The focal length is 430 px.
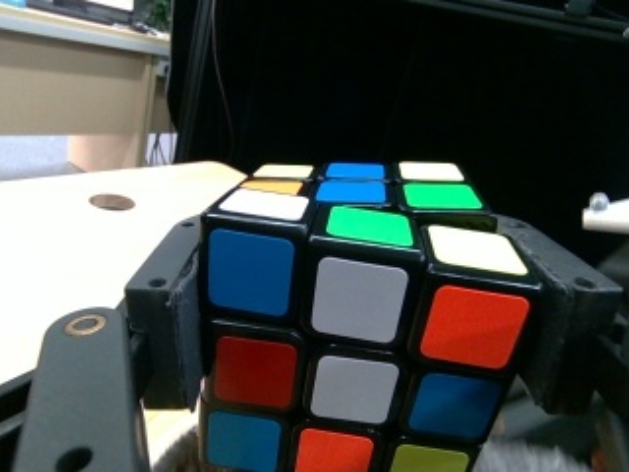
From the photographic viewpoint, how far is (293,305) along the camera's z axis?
0.083 meters

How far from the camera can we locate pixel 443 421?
0.087 meters

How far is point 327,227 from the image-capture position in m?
0.082

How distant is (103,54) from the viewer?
1569mm

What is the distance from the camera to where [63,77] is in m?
1.494

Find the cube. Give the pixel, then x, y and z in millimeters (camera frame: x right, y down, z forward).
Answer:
[360,315], at (9, 15, 81)

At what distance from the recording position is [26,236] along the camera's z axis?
0.368 metres

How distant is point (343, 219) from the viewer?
0.283 feet

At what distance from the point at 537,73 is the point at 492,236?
45.82 inches

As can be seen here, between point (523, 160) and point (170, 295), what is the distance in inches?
47.22

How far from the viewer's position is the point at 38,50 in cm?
139.0

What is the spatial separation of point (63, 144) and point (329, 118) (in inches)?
55.31

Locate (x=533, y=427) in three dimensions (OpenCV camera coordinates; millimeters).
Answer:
(74, 65, 145)

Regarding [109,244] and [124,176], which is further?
[124,176]

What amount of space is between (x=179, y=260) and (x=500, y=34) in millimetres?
1220

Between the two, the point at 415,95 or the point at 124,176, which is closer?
the point at 124,176

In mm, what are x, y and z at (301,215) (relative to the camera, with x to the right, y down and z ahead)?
(-3, -4, 83)

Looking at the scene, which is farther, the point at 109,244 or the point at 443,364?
the point at 109,244
